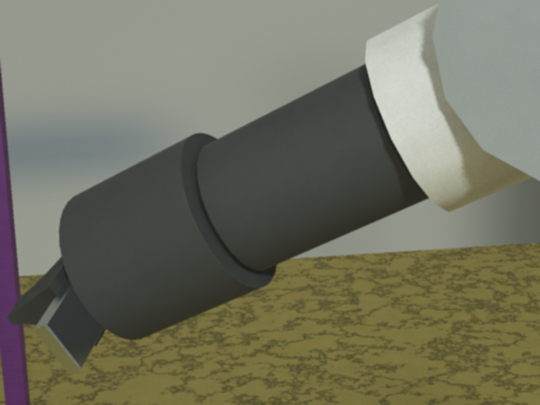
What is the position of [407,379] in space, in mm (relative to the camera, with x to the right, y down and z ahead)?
(421, 540, 2997)

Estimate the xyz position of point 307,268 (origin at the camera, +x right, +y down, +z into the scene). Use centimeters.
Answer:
(16.5, 29.2, 432.6)

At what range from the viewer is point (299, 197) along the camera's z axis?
1.064 ft

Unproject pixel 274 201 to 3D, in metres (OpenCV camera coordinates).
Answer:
(0.002, 0.000, 0.327)

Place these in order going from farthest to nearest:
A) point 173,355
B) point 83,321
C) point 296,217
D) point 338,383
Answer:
point 173,355
point 338,383
point 83,321
point 296,217

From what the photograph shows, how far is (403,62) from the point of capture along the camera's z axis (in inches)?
11.93

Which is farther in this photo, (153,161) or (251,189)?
(153,161)

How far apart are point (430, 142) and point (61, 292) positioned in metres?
0.145

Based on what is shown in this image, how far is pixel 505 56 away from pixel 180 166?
0.392 ft

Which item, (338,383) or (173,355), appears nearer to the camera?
(338,383)

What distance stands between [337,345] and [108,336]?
2.714ft

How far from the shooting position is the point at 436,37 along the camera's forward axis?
11.27 inches

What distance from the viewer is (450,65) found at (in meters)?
0.286

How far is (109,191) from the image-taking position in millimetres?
357

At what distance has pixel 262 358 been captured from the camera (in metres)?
3.225

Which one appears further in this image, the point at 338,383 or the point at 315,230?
the point at 338,383

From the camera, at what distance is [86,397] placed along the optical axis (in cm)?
294.1

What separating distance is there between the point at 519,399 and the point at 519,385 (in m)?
0.111

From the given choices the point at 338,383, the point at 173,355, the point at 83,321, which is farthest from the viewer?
the point at 173,355

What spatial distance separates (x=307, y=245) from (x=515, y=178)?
75 millimetres

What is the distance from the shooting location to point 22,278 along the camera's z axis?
14.200 feet

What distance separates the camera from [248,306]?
3.797 metres

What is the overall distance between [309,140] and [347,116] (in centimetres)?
1.5
